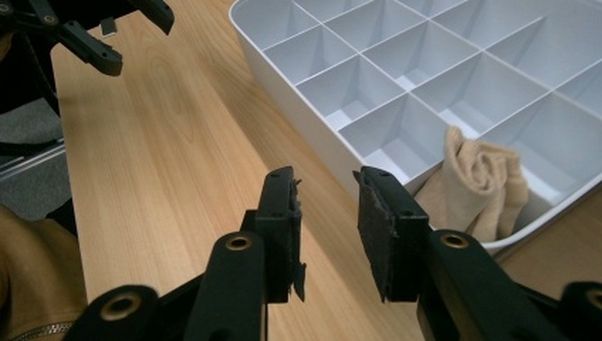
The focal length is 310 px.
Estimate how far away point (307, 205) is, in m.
0.260
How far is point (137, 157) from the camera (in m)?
0.315
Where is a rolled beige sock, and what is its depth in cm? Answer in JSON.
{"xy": [482, 182], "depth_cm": 16.8}
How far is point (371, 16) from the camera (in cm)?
32.8
